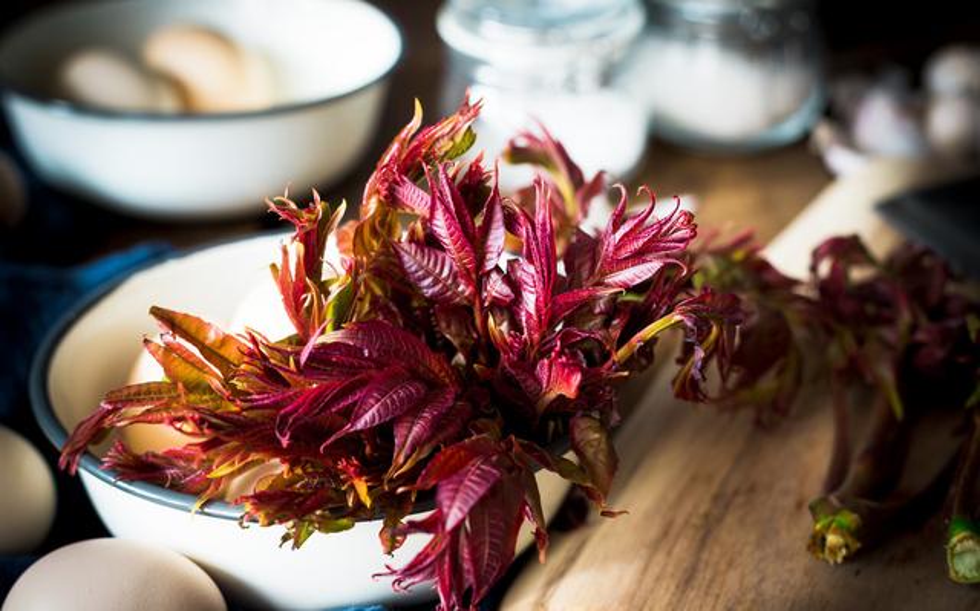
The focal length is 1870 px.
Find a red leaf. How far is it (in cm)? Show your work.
Pixel: (394, 348)
Edge pixels: (329, 333), (455, 371)
Apparent span = √((455 - 329)² + (371 - 333)²) = 132 px
Real span ≈ 3.4 cm
Depth = focal length × real span / apparent span = 1870 × 3.4 / 132 = 48.2 cm
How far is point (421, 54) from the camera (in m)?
0.950
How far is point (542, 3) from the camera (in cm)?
77.8
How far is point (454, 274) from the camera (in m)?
0.501
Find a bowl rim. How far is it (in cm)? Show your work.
Pixel: (92, 460)
Edge pixels: (37, 349), (538, 469)
Apparent span = √((538 - 37)² + (469 - 349)²) = 515 px
Real span ≈ 14.5 cm
Depth = focal length × real span / apparent span = 1870 × 14.5 / 515 = 52.7 cm
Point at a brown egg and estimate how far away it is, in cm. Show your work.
Pixel: (209, 69)
Edge pixels: (147, 39), (271, 100)
Apparent span = √((271 - 147)² + (100 - 39)²) = 138 px
Real span ≈ 5.6 cm
Depth = focal length × real span / apparent span = 1870 × 5.6 / 138 = 75.9 cm
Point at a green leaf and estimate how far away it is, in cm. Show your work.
Pixel: (204, 339)
Edge pixels: (152, 307), (241, 362)
Apparent span = √((241 - 152)² + (362 - 307)²) = 105 px
Real span ≈ 2.8 cm
Depth = focal length × real span / apparent span = 1870 × 2.8 / 105 = 49.9 cm
